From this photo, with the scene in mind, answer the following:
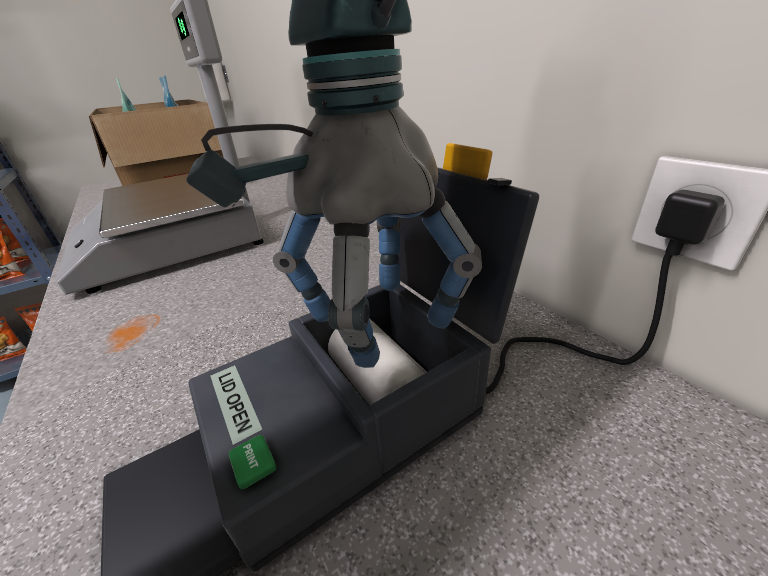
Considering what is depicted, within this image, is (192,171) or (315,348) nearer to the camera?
(192,171)

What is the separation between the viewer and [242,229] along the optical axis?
2.268 ft

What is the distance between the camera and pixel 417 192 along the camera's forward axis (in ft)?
0.704

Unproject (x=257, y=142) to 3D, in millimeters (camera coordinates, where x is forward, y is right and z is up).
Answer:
(1406, -505, 581)

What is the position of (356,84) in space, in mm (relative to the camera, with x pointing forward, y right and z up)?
(195, -15, 112)

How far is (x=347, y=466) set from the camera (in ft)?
0.839

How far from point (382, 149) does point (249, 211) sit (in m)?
0.553

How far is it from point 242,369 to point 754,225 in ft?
1.464

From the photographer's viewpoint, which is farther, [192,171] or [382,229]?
[382,229]

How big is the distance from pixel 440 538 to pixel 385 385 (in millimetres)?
117

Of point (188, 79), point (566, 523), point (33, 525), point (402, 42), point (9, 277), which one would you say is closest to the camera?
point (566, 523)

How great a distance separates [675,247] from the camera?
31.4cm

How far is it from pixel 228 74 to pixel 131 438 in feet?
4.975

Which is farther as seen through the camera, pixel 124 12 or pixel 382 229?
pixel 124 12

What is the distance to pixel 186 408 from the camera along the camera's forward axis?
1.245ft

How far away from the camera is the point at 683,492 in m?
0.276

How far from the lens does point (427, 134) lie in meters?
0.572

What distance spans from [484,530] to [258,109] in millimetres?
1385

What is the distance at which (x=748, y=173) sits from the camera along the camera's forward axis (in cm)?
27.4

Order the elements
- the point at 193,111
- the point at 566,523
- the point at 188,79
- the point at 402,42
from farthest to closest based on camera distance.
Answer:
the point at 188,79 > the point at 193,111 > the point at 402,42 > the point at 566,523

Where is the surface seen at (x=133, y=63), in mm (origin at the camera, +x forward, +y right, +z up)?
(1732, -1232, 1104)

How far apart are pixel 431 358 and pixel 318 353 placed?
124mm

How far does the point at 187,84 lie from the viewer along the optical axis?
74.07 inches
